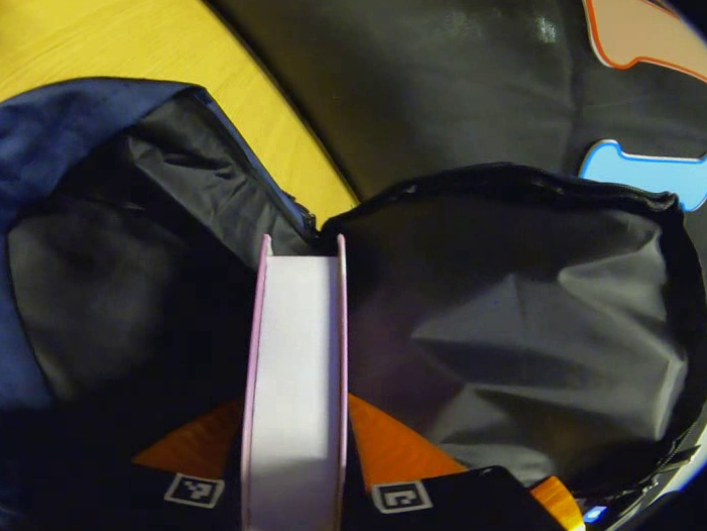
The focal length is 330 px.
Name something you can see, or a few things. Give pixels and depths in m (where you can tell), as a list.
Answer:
- book (293,401): 0.097 m
- yellow wood table (87,27)

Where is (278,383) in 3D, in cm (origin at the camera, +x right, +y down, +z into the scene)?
(-2.4, 4.5, 10.0)

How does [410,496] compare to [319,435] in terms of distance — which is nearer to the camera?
[410,496]

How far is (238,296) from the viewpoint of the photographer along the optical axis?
0.574 feet

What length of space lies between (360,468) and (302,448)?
0.02 meters

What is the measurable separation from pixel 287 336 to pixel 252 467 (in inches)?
2.14

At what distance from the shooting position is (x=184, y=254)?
156 millimetres

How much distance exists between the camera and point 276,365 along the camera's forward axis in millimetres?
103

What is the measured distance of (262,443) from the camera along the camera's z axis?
0.283 feet

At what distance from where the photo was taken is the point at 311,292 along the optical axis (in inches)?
4.77

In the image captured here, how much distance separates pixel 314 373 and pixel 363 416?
3.1cm

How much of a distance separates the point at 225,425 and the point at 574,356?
0.470ft

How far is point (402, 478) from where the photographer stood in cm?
7.8

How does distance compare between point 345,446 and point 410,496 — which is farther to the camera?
point 345,446

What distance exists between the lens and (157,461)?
66mm

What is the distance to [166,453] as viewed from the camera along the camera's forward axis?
0.236 feet

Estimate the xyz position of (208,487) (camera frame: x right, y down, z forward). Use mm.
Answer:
(-36, 68, 60)
